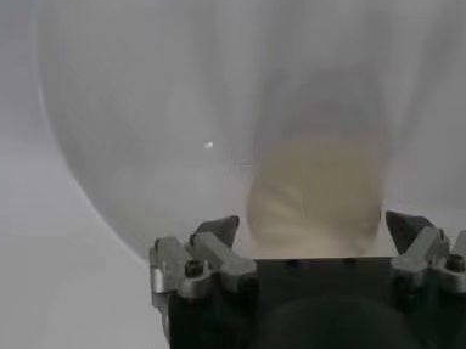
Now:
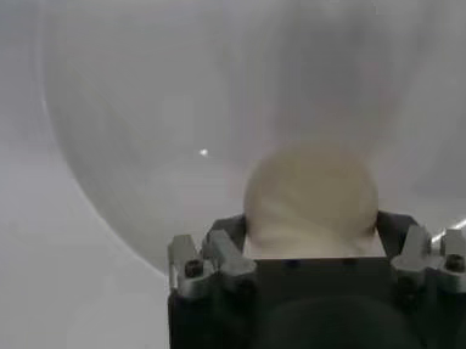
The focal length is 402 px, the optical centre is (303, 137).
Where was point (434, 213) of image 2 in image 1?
[459, 221]
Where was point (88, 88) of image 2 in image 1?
[86, 76]
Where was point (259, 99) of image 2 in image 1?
[271, 92]
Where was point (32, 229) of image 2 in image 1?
[26, 225]
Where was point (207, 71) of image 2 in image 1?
[215, 60]
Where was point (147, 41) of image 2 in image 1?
[151, 27]
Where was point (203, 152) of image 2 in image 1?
[209, 148]
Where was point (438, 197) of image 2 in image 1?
[461, 203]
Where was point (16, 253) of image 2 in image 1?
[9, 250]
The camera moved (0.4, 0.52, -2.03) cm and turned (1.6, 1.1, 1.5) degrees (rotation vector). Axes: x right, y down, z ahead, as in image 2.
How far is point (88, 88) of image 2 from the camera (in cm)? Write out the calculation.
In image 1: (86, 76)
Lens distortion: small
Corrected for the turn = (86, 76) rotated by (-1.6, -1.1, -1.5) degrees = (75, 93)
Parallax in x = 75 − 88 = -13 px
Pixels from centre = 75 − 303 = -228 px
Depth = (focal length × move right − pixels from centre × move ahead) ÷ parallax = (402 × 0.4 − (-228) × (-2.03)) ÷ (-13) = (160.8 − 462.84) ÷ (-13) = -302.04 ÷ (-13) = 23.2 cm
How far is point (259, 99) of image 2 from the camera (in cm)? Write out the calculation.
In image 1: (271, 92)
Lens distortion: small
Corrected for the turn = (271, 92) rotated by (-1.6, -1.1, -1.5) degrees = (262, 104)
Parallax in y = 104 − 99 = 5 px, too small to triangulate
Depth by eye ≈ 26.3 cm
